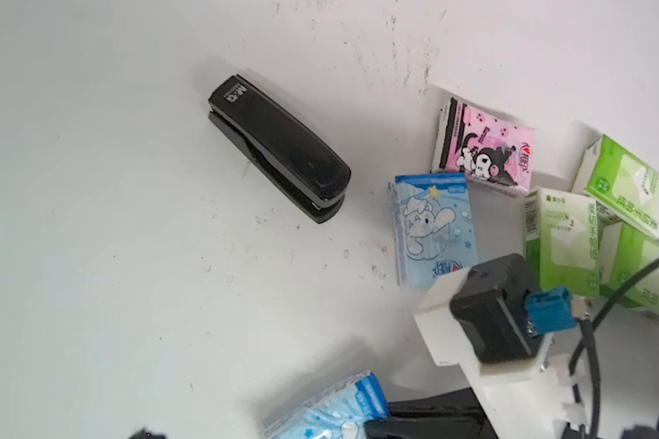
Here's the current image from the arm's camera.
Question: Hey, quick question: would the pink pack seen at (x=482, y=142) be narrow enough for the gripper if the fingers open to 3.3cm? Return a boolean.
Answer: False

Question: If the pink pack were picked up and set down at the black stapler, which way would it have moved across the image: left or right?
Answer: Left.

